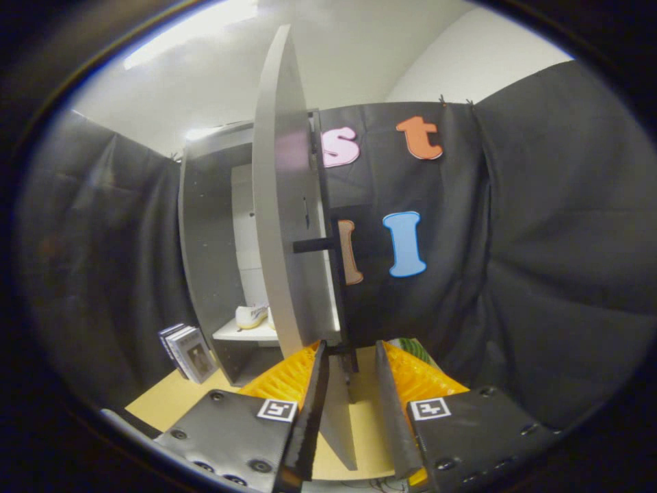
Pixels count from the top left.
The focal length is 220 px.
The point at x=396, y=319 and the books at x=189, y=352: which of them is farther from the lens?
That would be the point at x=396, y=319.
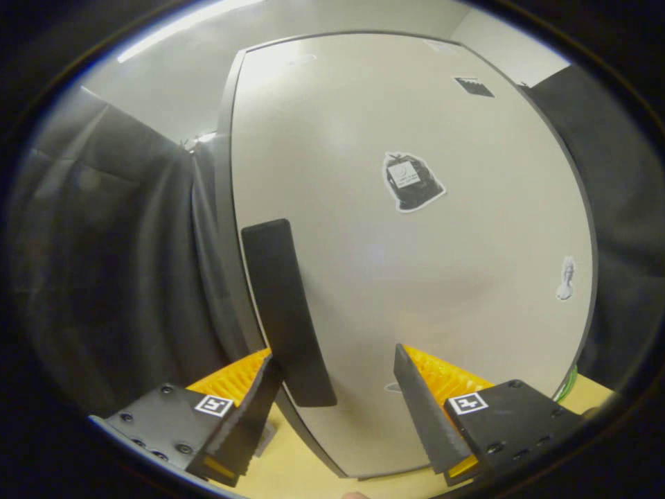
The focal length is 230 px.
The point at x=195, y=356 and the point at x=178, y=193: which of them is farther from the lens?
That would be the point at x=178, y=193.
